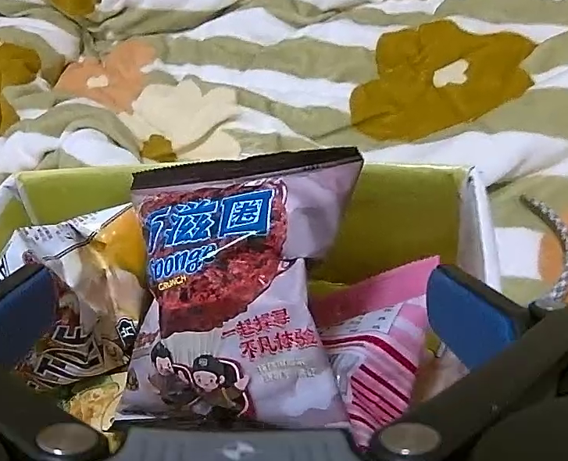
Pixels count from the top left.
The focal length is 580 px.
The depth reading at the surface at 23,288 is 0.110 meters.
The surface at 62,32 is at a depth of 0.970 meters.
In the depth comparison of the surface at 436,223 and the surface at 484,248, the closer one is the surface at 484,248.
